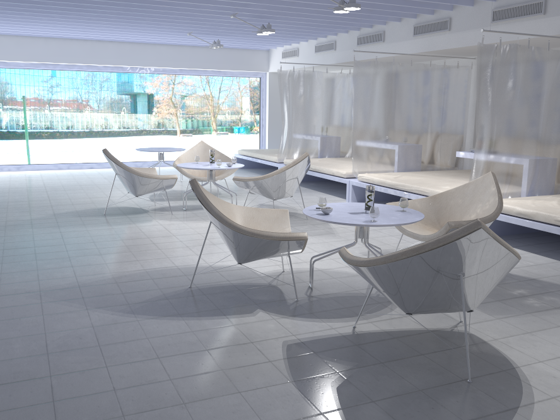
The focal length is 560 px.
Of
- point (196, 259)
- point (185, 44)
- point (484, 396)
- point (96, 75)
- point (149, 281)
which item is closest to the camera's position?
point (484, 396)

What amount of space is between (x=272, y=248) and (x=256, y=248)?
100 millimetres

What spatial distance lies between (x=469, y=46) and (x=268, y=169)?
17.4ft

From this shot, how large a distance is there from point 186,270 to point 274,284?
28.7 inches

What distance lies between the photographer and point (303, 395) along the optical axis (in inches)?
96.5

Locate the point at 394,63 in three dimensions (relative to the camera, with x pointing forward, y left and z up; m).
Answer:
(7.45, -1.52, 1.95)

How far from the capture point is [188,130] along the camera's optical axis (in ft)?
43.7

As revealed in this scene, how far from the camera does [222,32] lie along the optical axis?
932cm

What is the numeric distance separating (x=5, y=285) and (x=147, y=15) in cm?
509

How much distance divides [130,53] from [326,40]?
12.7ft

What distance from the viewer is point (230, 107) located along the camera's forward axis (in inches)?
539

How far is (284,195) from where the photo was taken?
20.9 ft

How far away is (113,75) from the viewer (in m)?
12.4

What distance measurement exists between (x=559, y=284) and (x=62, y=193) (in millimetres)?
6359

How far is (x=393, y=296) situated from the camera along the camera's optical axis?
2.81m

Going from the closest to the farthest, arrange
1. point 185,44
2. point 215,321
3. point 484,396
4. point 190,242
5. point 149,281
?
point 484,396
point 215,321
point 149,281
point 190,242
point 185,44

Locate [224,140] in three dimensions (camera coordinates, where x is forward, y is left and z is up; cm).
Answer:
(1376, 138, 170)

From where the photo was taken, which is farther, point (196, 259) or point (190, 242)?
point (190, 242)

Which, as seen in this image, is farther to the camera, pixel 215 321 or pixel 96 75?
pixel 96 75

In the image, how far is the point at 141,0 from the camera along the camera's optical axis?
6.71 meters

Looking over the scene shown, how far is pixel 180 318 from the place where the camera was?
3.31 meters

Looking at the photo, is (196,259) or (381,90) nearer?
(196,259)

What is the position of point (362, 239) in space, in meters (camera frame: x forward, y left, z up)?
(3.93, -0.58, -0.21)
